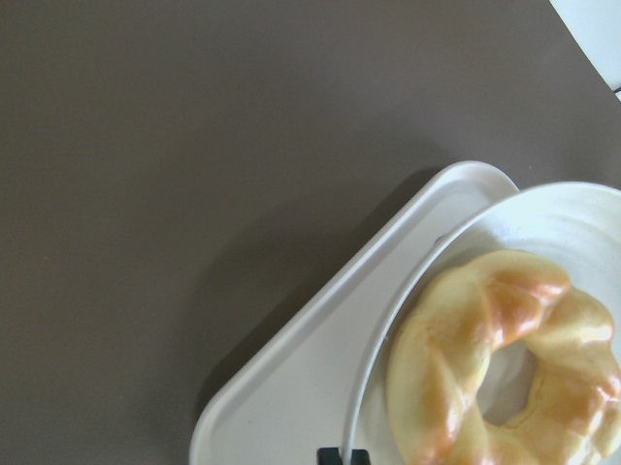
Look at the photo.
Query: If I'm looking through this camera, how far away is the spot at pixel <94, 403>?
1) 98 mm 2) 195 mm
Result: 2)
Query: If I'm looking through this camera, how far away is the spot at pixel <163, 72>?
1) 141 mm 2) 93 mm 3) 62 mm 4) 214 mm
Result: 4)
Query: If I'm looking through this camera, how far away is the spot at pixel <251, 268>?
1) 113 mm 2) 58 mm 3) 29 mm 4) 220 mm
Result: 4)
